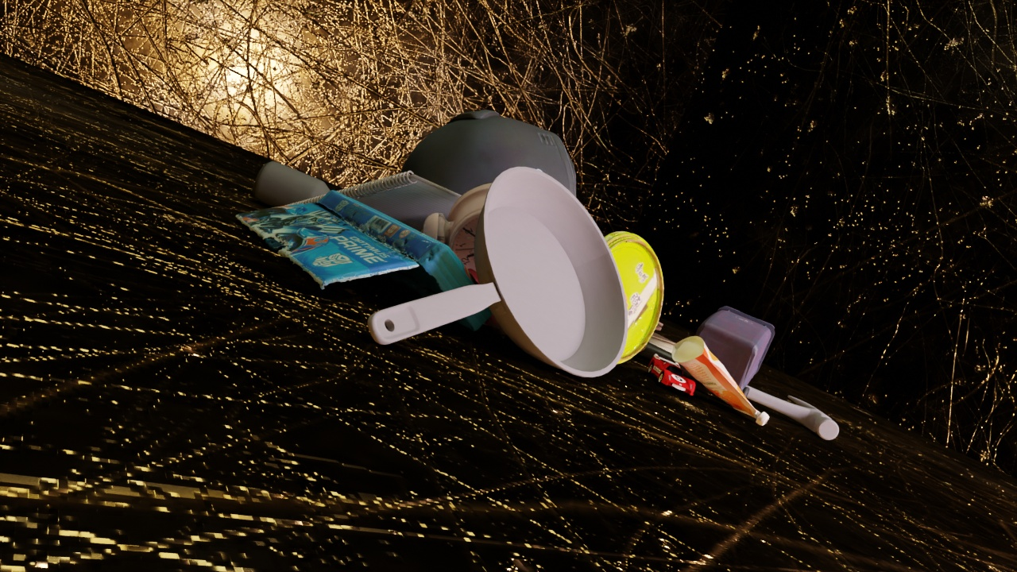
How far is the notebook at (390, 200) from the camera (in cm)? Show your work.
Edge pixels: (337, 191), (459, 195)
Real span across the view ≈ 14.8 cm
Apparent span = sqrt((459 - 337)^2 + (195 - 191)^2) = 122 px
Focal length ≈ 730 px
Distance = focal length * real span / apparent span = 730 * 14.8 / 122 = 88.6 cm
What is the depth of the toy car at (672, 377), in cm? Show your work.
Edge pixels: (649, 363), (695, 387)
Real span across the view ≈ 6.1 cm
Apparent span = sqrt((695 - 649)^2 + (387 - 363)^2) = 52 px
Distance = focal length * real span / apparent span = 730 * 6.1 / 52 = 85.6 cm
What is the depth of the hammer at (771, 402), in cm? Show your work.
Edge pixels: (653, 335), (839, 429)
Real span across the view ≈ 30.1 cm
Apparent span = sqrt((839 - 653)^2 + (429 - 335)^2) = 208 px
Distance = focal length * real span / apparent span = 730 * 30.1 / 208 = 105.6 cm
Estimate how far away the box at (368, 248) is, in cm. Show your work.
Edge pixels: (237, 216), (471, 283)
Real span across the view ≈ 22.7 cm
Apparent span = sqrt((471 - 237)^2 + (283 - 216)^2) = 243 px
Distance = focal length * real span / apparent span = 730 * 22.7 / 243 = 68.2 cm
